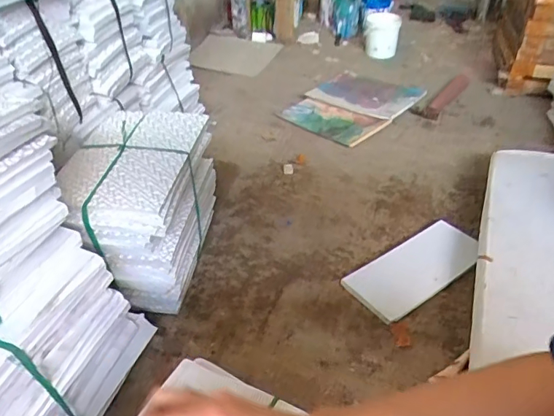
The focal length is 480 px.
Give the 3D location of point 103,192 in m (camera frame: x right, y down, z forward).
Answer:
(-0.254, -0.023, 0.695)

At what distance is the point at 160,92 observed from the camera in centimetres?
110.5

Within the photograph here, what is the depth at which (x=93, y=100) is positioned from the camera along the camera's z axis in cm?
91.6

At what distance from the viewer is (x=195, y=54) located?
74.32 inches

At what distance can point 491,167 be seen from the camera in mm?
1010

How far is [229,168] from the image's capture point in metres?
1.164

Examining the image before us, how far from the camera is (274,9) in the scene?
72.80 inches

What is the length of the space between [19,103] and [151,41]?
0.619 meters

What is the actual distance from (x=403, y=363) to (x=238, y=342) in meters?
0.261

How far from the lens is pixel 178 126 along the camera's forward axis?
0.824m

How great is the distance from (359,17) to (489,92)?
601 mm

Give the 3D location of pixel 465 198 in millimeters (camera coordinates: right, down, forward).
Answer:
(415, -20, 1047)

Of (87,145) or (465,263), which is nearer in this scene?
(87,145)

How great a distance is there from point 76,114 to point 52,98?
66 millimetres

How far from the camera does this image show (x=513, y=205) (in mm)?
932

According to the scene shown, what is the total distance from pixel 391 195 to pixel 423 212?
9.2cm

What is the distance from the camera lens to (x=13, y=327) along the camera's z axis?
51.6 centimetres

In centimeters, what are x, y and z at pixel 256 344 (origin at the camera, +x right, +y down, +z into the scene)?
(-3.2, 22.1, 77.0)

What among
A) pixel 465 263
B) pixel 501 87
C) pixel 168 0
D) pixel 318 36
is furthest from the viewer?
pixel 318 36

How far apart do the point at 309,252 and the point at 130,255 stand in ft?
1.160

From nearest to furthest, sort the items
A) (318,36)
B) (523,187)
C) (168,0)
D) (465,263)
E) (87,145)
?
(87,145) → (465,263) → (523,187) → (168,0) → (318,36)

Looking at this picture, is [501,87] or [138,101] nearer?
[138,101]

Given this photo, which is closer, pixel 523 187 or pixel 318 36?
pixel 523 187
